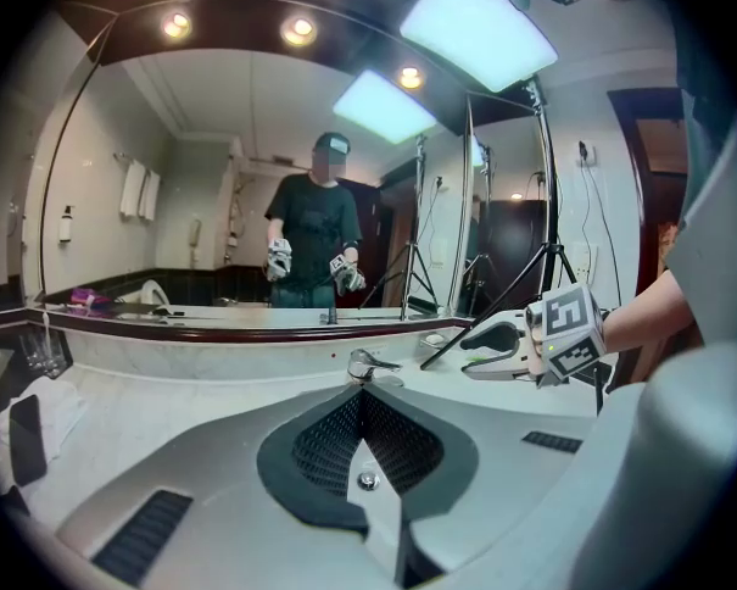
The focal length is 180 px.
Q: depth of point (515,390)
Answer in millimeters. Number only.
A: 412
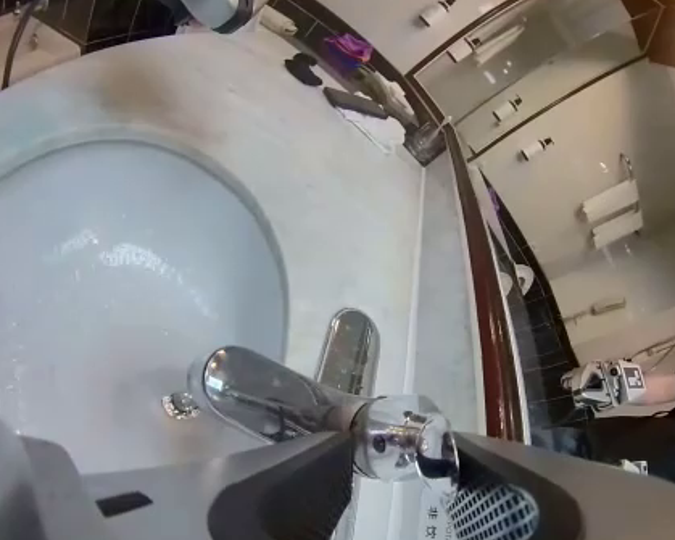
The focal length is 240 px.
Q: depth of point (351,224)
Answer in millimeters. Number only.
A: 354
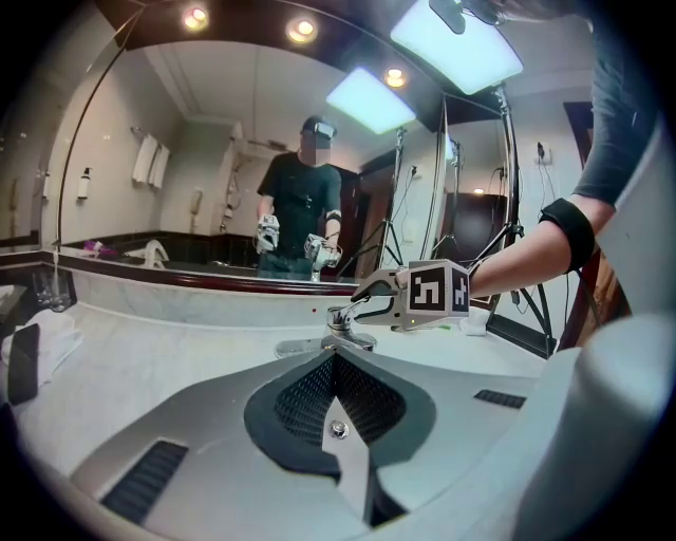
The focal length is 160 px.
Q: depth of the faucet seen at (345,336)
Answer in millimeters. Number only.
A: 324
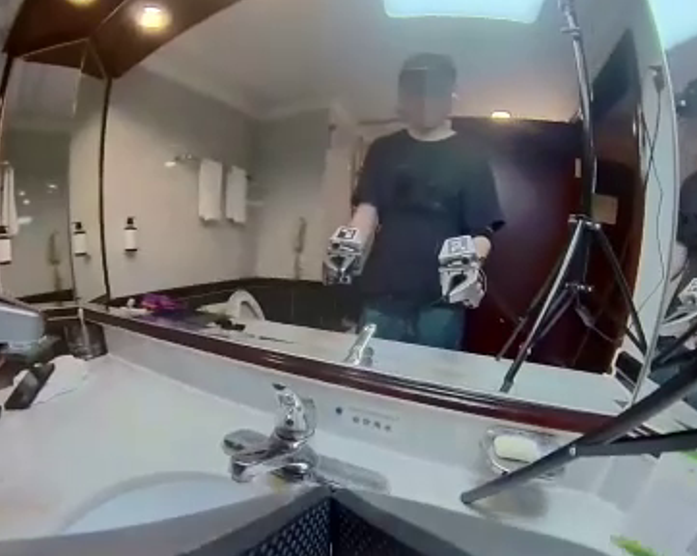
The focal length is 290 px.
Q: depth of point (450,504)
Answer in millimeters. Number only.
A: 288
